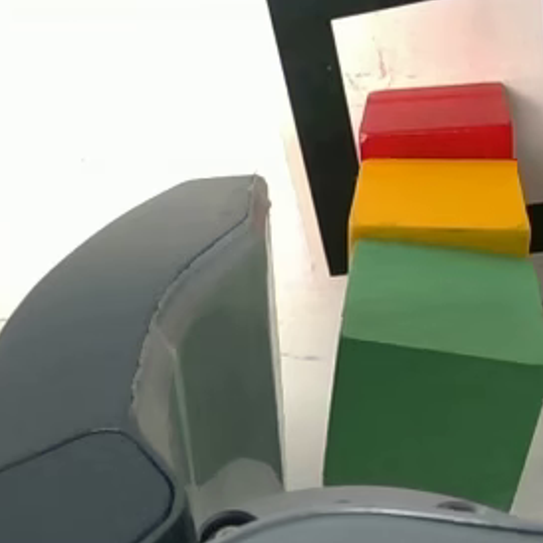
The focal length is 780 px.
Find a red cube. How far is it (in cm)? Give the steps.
Position in the image: (446, 119)
Edges: (361, 121), (510, 121)
Apparent span = 510 - 361 = 149 px
Physical span ≈ 4.0 cm
Distance from the camera = focal length * physical span / apparent span = 780 * 4.0 / 149 = 20.9 cm
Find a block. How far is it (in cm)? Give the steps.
Position in the image: (415, 203)
Edges: (353, 206), (526, 209)
Apparent span = sqrt((526 - 353)^2 + (209 - 206)^2) = 173 px
Physical span ≈ 4.1 cm
Distance from the camera = focal length * physical span / apparent span = 780 * 4.1 / 173 = 18.5 cm
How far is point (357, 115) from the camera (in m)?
0.248
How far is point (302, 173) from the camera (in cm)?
26.1
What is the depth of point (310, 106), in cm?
24.9
